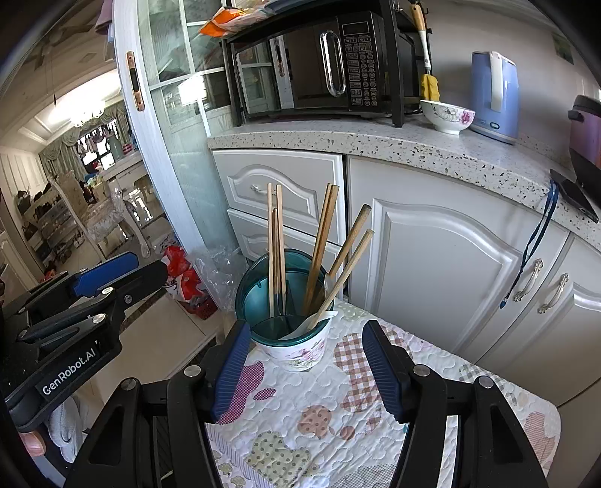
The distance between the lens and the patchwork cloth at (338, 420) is 0.260 m.
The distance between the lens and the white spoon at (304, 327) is 0.263 m.
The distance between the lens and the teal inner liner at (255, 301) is 0.308 m.
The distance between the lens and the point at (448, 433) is 0.209 m.
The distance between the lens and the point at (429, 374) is 0.069 m.
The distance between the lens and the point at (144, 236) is 1.530 m.
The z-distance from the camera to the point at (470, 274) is 0.364 m.
